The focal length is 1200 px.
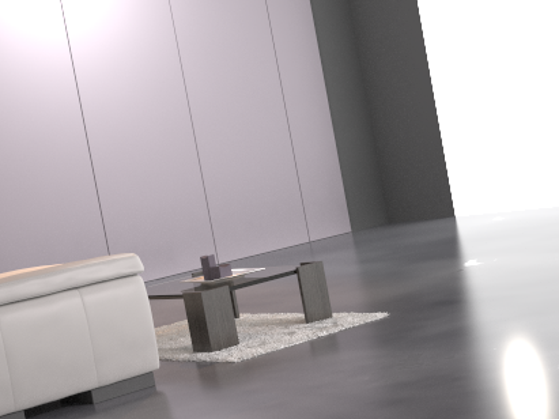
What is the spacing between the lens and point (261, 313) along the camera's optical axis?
635 cm

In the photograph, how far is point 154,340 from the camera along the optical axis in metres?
4.72

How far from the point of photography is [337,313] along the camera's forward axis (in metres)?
5.75

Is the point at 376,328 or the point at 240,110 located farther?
the point at 240,110

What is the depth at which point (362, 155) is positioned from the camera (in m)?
11.1

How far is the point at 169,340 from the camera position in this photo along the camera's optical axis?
5.84m

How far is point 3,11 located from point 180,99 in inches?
65.1

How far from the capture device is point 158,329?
6.33 m

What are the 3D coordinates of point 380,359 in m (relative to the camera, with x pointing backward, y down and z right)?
(-4.42, 0.55, 0.37)

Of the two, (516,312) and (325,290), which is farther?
(325,290)

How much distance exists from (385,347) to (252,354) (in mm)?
631

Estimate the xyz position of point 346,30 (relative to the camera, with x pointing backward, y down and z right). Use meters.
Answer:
(-11.11, -1.64, 0.61)

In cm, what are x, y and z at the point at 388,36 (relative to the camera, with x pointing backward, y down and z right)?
(-1083, -155, 97)

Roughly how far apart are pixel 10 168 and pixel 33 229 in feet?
1.61

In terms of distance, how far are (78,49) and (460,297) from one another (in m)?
4.76

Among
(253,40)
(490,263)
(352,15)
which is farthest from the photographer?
(352,15)

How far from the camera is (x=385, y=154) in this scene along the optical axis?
11.1m

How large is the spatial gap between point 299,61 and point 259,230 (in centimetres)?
159

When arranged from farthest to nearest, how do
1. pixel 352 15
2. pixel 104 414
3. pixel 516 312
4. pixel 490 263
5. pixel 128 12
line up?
pixel 352 15 → pixel 128 12 → pixel 490 263 → pixel 516 312 → pixel 104 414

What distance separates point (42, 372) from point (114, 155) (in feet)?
17.1

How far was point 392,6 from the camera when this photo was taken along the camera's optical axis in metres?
10.7

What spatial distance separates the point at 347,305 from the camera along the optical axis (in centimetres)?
607

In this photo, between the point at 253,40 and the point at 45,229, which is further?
the point at 253,40
